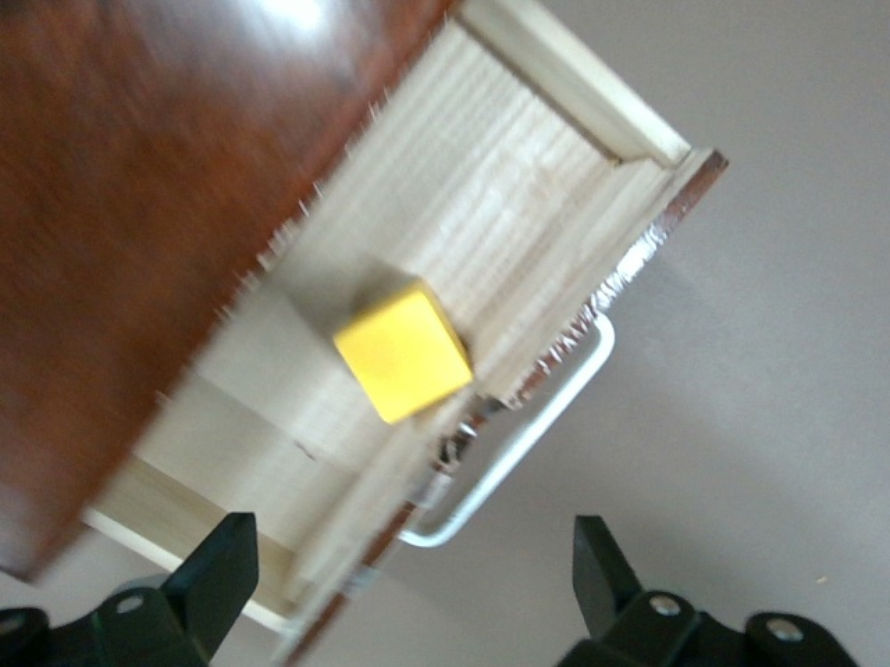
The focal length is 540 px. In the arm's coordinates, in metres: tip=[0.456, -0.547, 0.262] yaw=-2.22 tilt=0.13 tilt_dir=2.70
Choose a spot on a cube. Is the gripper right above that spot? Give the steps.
Cube: at (401, 352)
Going straight down, the gripper lands at: (424, 401)
Error right in the image ~ -0.009 m
Error up in the image ~ 0.036 m
Image right, in the arm's axes = (cos(yaw), sin(yaw)) = (cos(-2.22), sin(-2.22)) = (-0.605, -0.797)
Image up, in the arm's axes = (-sin(yaw), cos(yaw)) = (0.797, -0.605)
Move = error right * image right + error up * image up = -0.009 * (-0.605, -0.797) + 0.036 * (0.797, -0.605) = (0.034, -0.015) m
Goal = tip + move = (0.456, -0.547) + (0.034, -0.015) = (0.490, -0.562) m
Length of the move = sqrt(0.034**2 + (-0.015)**2) = 0.037 m
Lined up (within 0.02 m)? 0.037 >= 0.02, so no
